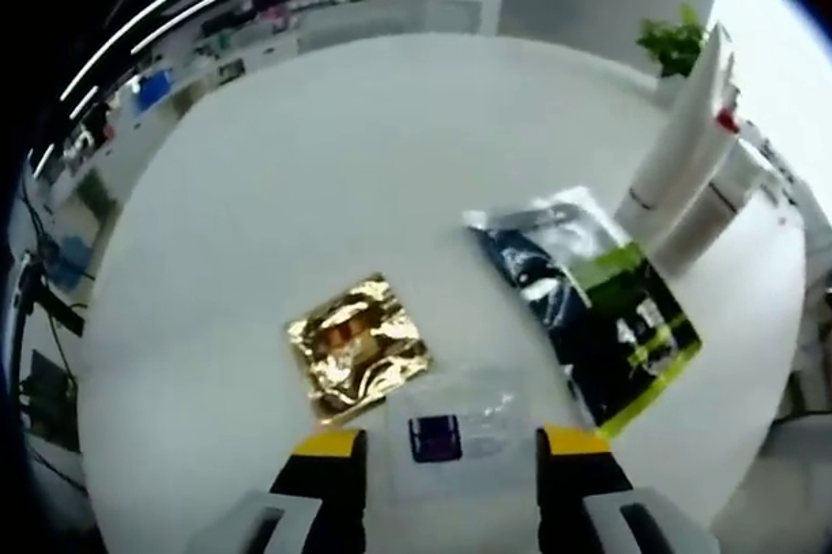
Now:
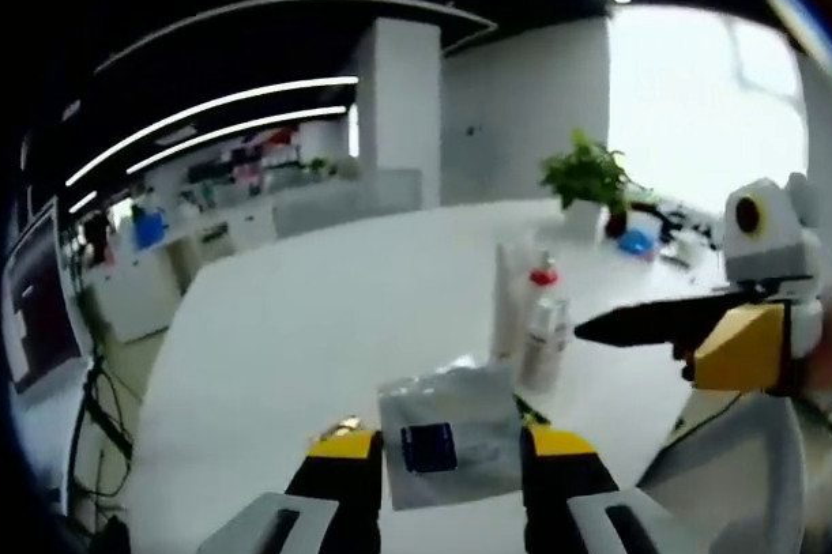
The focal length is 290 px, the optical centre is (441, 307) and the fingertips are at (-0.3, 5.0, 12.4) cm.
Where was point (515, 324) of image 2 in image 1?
[681, 171]
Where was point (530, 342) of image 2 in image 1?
[710, 198]
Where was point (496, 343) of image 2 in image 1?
[641, 188]
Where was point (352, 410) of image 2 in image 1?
[378, 269]
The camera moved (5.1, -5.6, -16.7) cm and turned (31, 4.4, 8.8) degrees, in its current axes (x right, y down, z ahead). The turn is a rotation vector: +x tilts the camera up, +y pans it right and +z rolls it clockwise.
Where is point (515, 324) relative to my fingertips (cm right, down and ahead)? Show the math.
Match in image 1: (681, 171)
Lens distortion: too large to triangulate
Depth ≈ 33.3 cm
Right of the camera = (x − centre x) × depth / focal length = (515 − 441) × 33.3 / 290 = 8.5 cm
Down from the camera = (y − centre y) × depth / focal length = (324 − 307) × 33.3 / 290 = 2.0 cm
From the fingertips = (right, down, depth) − fingertips = (8.5, 2.0, 33.3) − (-0.3, 5.0, 12.4) = (8.8, -3.0, 20.9) cm
Between the fingers? no
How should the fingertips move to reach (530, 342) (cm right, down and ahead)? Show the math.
Match in image 1: (710, 198)
Lens distortion: too large to triangulate
Depth ≈ 31.8 cm
Right of the camera ≈ 10.1 cm
Down from the camera ≈ 3.9 cm
From the fingertips = (right, down, depth) − fingertips = (10.1, 3.9, 31.8) − (-0.3, 5.0, 12.4) = (10.4, -1.1, 19.4) cm
Between the fingers? no
